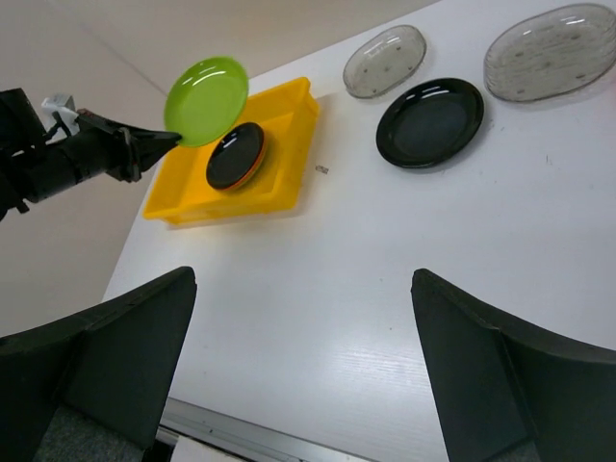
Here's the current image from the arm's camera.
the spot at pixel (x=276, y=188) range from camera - 56.6 centimetres
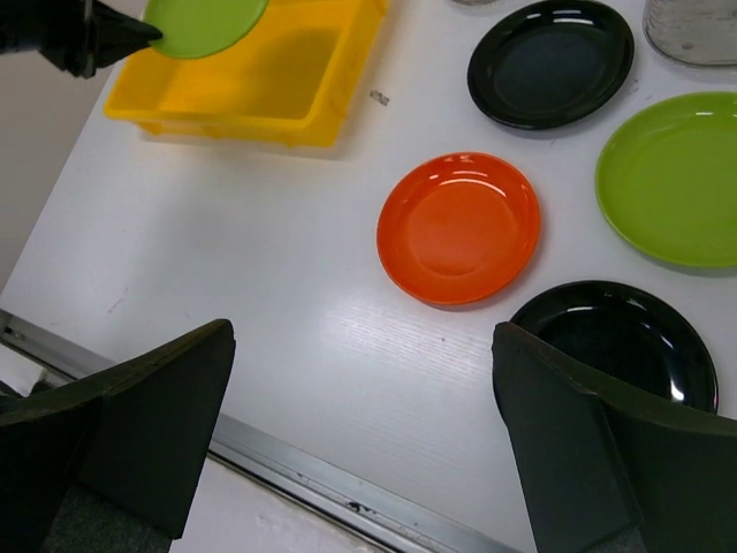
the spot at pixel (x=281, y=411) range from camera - 44.2 centimetres
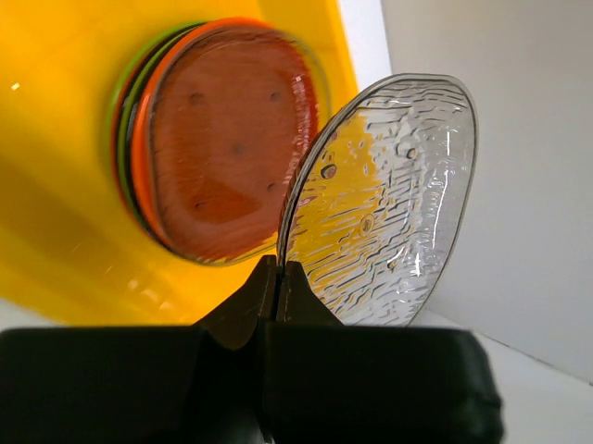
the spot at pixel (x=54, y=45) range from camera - 17.6 centimetres
